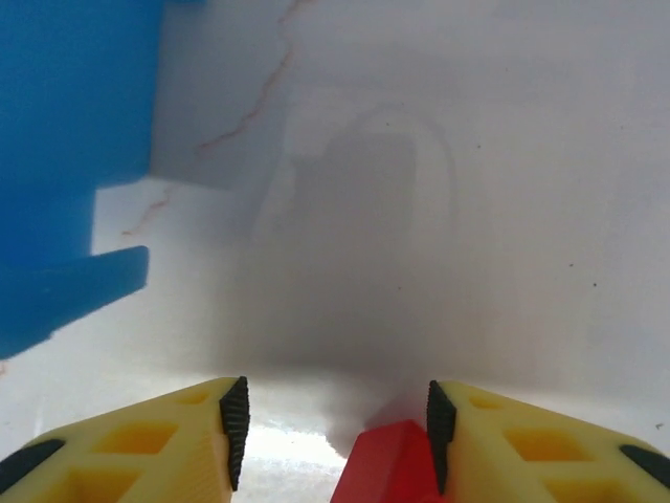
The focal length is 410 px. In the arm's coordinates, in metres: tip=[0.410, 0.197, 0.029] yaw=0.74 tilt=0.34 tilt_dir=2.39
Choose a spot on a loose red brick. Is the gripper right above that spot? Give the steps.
Loose red brick: at (389, 467)
Spot straight below the gripper: (339, 377)
Gap right in the picture: about 0.012 m
Gap up in the picture: about -0.012 m
Picture right, in the arm's axes = (cos(yaw), sin(yaw)) = (cos(0.74), sin(0.74)) = (0.738, 0.674)
Picture up, in the arm's axes = (-sin(yaw), cos(yaw)) = (-0.674, 0.738)
Move = gap right * picture right + gap up * picture up = 0.012 * (0.738, 0.674) + (-0.012) * (-0.674, 0.738) = (0.017, -0.001) m
Target = tip + move = (0.410, 0.197) + (0.017, -0.001) = (0.427, 0.196) m
Length of the move = sqrt(0.017^2 + (-0.001)^2) = 0.017 m
Lined up (within 0.02 m)? 0.017 < 0.02, so yes
